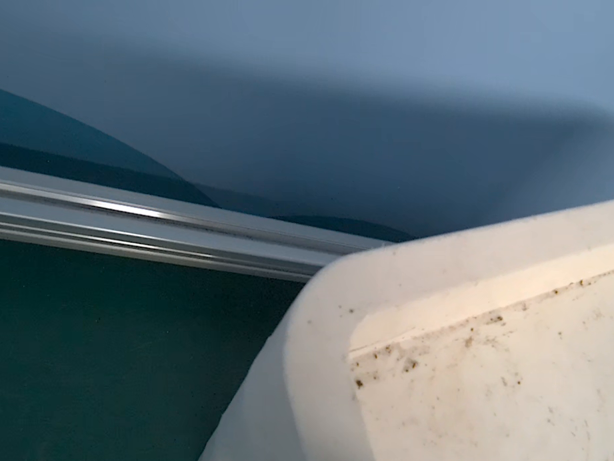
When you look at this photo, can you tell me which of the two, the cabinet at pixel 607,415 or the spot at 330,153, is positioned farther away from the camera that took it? The spot at 330,153.
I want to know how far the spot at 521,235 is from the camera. ~4.8 inches.
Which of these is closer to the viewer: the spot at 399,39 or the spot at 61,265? The spot at 399,39.
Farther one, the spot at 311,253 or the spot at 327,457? The spot at 311,253.
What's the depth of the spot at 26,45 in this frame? ~10.8 inches.
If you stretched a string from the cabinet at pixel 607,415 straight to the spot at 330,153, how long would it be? ~9.2 inches.
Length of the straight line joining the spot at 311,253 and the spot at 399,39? ~6.1 inches.
